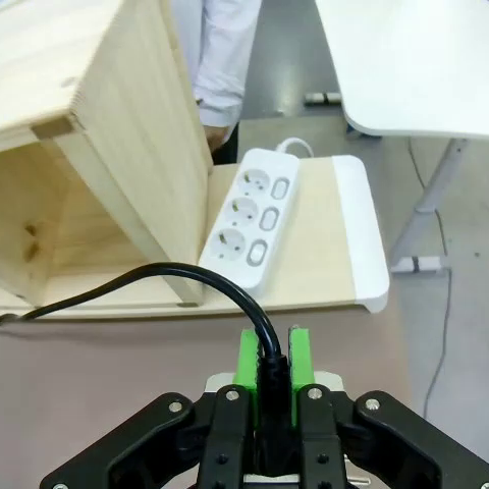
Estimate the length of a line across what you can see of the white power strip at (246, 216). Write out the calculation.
Real size ≈ 7.4 cm
Opposite edges: (221, 207), (282, 229)
Size in pixels = sqrt((282 - 221)^2 + (229 - 207)^2) = 65 px
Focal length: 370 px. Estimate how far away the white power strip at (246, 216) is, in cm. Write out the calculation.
Distance = focal length * real size / size in pixels = 370 * 7.4 / 65 = 42.1 cm
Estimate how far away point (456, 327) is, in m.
1.296
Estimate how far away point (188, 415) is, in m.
0.095
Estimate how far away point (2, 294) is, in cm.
39.6
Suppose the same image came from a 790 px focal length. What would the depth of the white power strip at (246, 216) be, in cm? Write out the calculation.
Distance = focal length * real size / size in pixels = 790 * 7.4 / 65 = 89.9 cm
